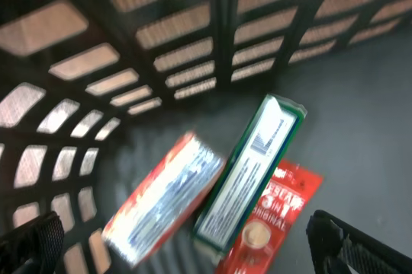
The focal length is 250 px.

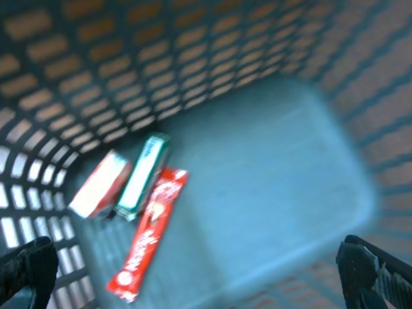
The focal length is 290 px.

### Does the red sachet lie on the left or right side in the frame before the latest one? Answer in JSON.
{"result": "right"}

